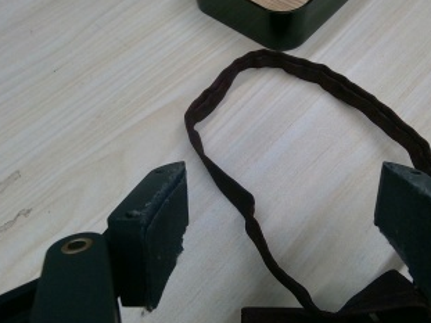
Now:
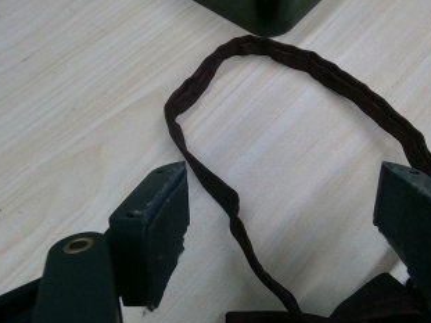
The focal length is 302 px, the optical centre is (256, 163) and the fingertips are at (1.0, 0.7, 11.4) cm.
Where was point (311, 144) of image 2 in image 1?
[321, 151]
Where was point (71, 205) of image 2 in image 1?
[96, 206]
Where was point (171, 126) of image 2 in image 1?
[190, 133]
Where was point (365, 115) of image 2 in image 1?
[373, 124]
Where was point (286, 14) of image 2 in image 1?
[298, 30]
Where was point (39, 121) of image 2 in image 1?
[67, 127]
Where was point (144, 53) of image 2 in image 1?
[165, 65]
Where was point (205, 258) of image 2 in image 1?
[222, 257]
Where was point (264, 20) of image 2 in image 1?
[277, 35]
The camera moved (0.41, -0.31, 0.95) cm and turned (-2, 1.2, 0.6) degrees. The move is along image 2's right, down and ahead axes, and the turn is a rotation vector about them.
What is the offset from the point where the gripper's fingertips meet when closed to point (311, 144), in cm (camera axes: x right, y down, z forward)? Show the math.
Same point in image 1: (321, 151)
Lens distortion: small
Without the rotation = (321, 151) rotated by (2, -1.2, -0.6) degrees = (314, 140)
Parallax in y = 140 - 144 = -4 px, too small to triangulate
Depth by eye ≈ 15.8 cm
Right of the camera = (x - centre x) · depth / focal length = (311 - 256) · 15.8 / 302 = 2.9 cm
Down from the camera = (y - centre y) · depth / focal length = (144 - 163) · 15.8 / 302 = -1.0 cm
Offset = (right, down, depth) - fingertips = (2.9, -1.0, 15.8) - (1.0, 0.7, 11.4) = (1.9, -1.7, 4.4) cm
Between the fingers? no
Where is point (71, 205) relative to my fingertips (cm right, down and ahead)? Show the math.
Same point in image 1: (96, 206)
Lens distortion: small
Without the rotation = (96, 206) rotated by (2, -1.2, -0.6) degrees = (89, 197)
Parallax in x = 89 - 71 = 18 px
Pixels from centre = 89 - 256 = -167 px
Depth = (focal length · move right - pixels from centre · move ahead) / parallax = (302 · 0.41 - (-167) · 0.95) / 18 = (123.82 - (-158.65)) / 18 = 282.47 / 18 = 15.7 cm
Right of the camera = (x - centre x) · depth / focal length = (71 - 256) · 15.7 / 302 = -9.6 cm
Down from the camera = (y - centre y) · depth / focal length = (205 - 163) · 15.7 / 302 = 2.2 cm
Offset = (right, down, depth) - fingertips = (-9.6, 2.2, 15.7) - (1.0, 0.7, 11.4) = (-10.6, 1.5, 4.3) cm
Between the fingers? no
